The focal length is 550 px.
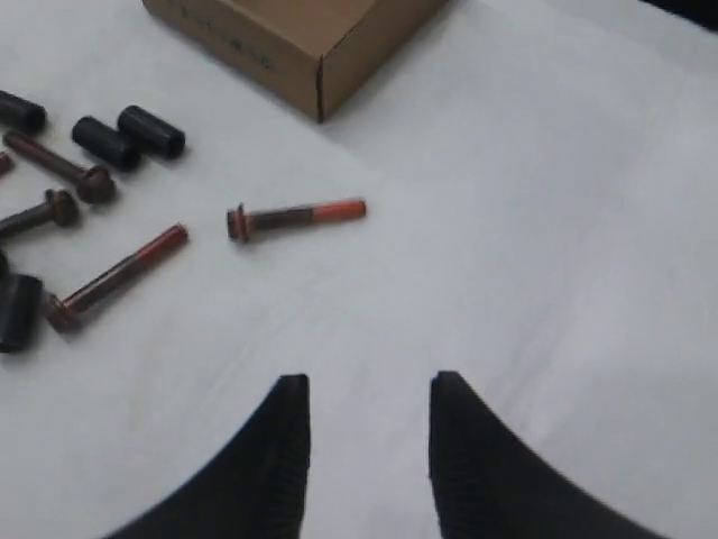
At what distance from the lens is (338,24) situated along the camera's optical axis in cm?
35.3

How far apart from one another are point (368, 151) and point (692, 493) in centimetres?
23.3

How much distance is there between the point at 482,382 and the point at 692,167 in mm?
189

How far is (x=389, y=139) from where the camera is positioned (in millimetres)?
324

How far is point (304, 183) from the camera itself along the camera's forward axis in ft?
1.007

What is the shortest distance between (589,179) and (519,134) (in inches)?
1.89

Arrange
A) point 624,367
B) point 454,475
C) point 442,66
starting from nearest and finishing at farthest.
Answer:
point 454,475
point 624,367
point 442,66

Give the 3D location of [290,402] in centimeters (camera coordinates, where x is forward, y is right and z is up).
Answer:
(9.9, -1.3, -2.8)

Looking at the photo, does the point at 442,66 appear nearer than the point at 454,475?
No

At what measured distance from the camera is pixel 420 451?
0.250 metres

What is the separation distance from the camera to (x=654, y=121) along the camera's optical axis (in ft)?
1.127

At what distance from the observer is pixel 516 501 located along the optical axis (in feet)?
0.226

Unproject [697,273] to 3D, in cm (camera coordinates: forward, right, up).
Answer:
(30.2, 18.0, -1.4)

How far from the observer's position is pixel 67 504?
0.749 ft

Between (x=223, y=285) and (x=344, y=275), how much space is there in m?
0.061

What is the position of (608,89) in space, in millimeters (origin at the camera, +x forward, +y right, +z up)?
(352, 154, 100)

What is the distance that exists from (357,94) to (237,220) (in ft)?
0.376

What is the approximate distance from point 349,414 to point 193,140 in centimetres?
17.4

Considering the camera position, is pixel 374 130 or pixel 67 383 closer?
pixel 67 383

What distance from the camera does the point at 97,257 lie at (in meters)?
0.278

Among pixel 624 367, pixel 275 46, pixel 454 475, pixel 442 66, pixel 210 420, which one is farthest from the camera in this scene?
pixel 442 66

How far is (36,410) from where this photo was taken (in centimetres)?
24.4

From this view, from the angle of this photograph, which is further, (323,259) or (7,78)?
(7,78)
